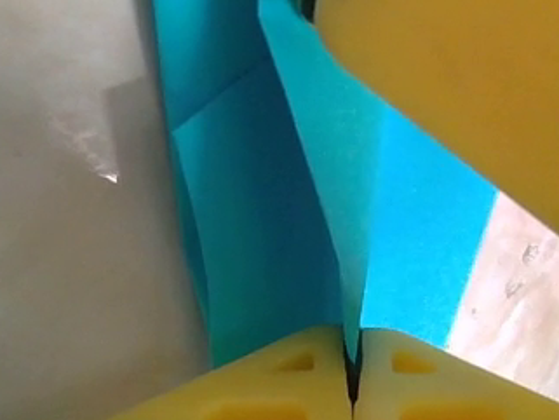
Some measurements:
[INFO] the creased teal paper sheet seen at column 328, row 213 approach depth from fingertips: 0.7 cm.
